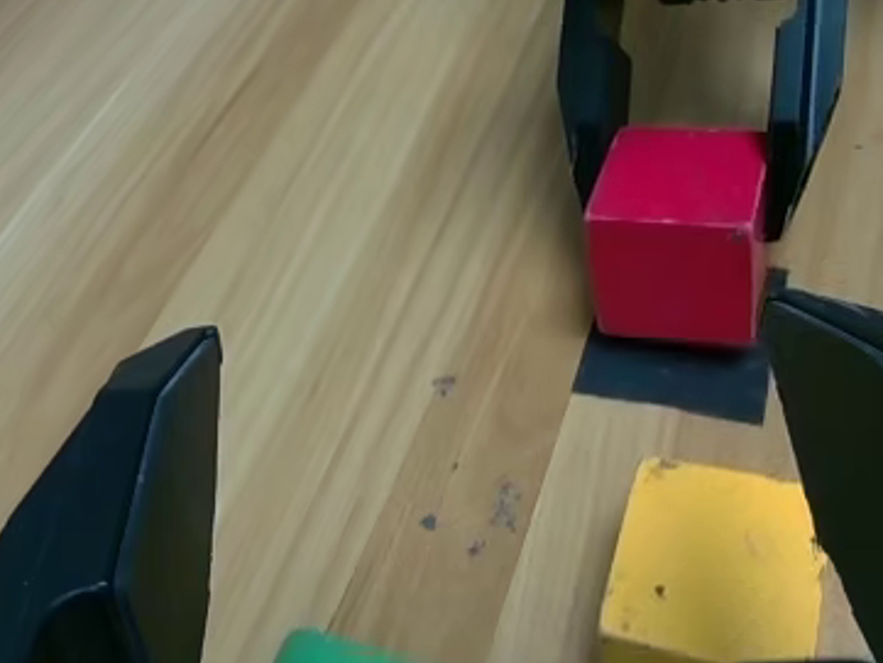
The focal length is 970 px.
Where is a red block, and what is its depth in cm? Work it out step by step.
Pixel: (676, 243)
Edge pixels: (675, 130), (675, 341)
Span in the image = 341 - 130 = 211 px
True span ~ 5.5 cm
Depth = focal length * true span / span in the image = 970 * 5.5 / 211 = 25.3 cm
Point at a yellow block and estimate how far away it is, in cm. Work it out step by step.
Pixel: (713, 581)
Edge pixels: (610, 575), (817, 609)
Span in the image = sqrt((817 - 610)**2 + (609 - 575)**2) = 210 px
True span ~ 3.7 cm
Depth = focal length * true span / span in the image = 970 * 3.7 / 210 = 17.1 cm
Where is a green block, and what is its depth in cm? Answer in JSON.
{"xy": [311, 654], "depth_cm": 19.0}
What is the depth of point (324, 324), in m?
0.300
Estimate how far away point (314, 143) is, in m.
0.356
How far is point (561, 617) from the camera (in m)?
0.224
